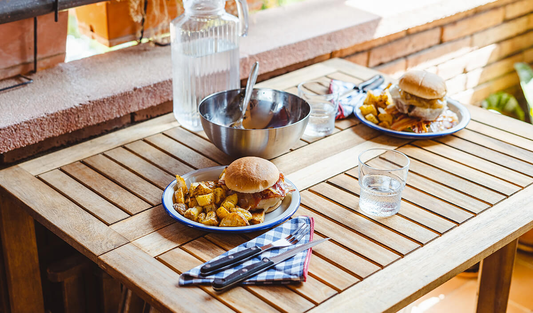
The nearer to the camera, of the stainless steel bowl and the checkered cloth napkin at pixel (272, 273), is the checkered cloth napkin.
A string stretched from the stainless steel bowl at pixel (259, 122) to the burger at pixel (256, 184) would measure 0.35m.
The distance of the white enamel plate at pixel (213, 176) from the table knife at pixel (260, 267) is about 0.30m.
From the viewpoint of this photo, the burger at pixel (256, 184) is 1.57m away.
The Euclidean distance from the dinner fork at pixel (251, 253) to the spot at pixel (149, 2) measures 1.00m.
The range from the camera to the dinner fork at pixel (251, 253) is 1.49m.
